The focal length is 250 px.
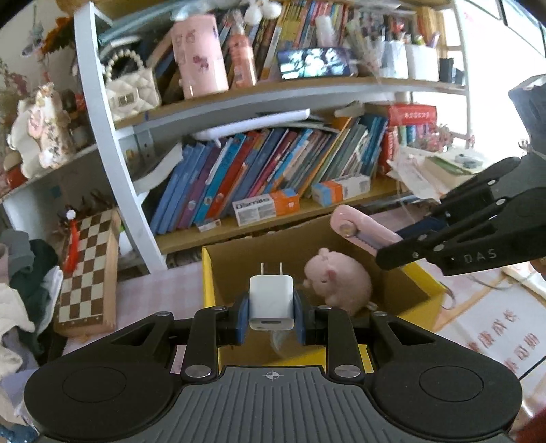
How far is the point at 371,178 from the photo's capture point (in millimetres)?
652

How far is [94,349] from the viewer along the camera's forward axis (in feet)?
0.197

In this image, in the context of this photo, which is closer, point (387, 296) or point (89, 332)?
point (387, 296)

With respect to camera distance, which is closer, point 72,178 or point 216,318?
point 216,318

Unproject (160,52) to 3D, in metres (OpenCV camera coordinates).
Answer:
(-0.226, -0.364, 0.375)

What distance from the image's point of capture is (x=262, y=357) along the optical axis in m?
0.309

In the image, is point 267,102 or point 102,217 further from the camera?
point 267,102

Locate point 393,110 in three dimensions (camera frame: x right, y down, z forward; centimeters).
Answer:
(33.9, -35.2, 60.2)

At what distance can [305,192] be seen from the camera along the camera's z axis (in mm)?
620

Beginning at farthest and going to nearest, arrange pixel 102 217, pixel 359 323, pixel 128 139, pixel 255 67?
pixel 128 139, pixel 102 217, pixel 255 67, pixel 359 323

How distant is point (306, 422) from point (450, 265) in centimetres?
11.9

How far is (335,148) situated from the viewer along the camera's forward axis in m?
0.589

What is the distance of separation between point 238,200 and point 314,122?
0.261 m

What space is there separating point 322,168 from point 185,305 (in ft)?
1.439

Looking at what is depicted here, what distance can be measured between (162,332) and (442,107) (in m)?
0.927

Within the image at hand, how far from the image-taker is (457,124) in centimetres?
59.5

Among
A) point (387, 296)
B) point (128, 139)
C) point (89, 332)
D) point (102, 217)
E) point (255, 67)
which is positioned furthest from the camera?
point (128, 139)

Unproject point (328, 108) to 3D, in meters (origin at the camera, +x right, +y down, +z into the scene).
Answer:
(0.157, -0.364, 0.655)

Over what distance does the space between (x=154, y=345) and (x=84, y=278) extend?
0.464 meters

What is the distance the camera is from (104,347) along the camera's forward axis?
62 millimetres

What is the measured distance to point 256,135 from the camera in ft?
1.756

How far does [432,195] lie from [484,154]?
0.292 m

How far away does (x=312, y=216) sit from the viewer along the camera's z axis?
629mm
